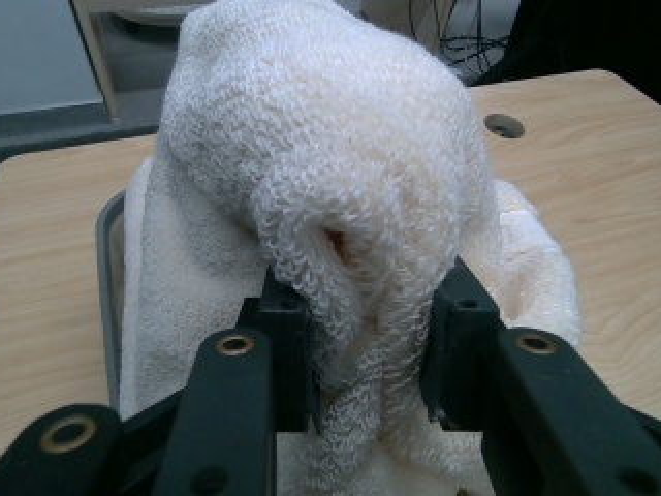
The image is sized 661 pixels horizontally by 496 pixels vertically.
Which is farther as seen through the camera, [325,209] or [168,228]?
[168,228]

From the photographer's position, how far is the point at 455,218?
0.088 meters

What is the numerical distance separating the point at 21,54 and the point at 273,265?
1.467 metres

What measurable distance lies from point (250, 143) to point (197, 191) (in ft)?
0.083

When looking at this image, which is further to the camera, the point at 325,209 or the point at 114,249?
the point at 114,249

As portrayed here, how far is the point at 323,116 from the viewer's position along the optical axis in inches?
3.13

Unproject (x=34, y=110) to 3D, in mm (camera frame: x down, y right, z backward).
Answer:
(-412, -890, -1303)

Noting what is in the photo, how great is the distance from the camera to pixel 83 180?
41.8cm

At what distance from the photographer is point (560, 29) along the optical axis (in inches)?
53.31

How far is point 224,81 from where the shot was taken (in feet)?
0.275

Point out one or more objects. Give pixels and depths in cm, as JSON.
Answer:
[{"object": "towel", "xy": [341, 187], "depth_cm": 7.5}, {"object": "tray", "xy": [110, 277], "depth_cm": 25.5}]

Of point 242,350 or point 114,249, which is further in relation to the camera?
point 114,249

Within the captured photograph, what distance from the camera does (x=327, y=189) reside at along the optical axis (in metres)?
0.075

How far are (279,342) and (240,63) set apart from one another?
0.175ft

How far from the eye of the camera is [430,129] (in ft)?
0.288

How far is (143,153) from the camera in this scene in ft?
1.471

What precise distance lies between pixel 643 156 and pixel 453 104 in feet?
1.854

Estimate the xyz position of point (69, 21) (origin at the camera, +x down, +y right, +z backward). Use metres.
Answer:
(-0.600, -0.693, -1.154)
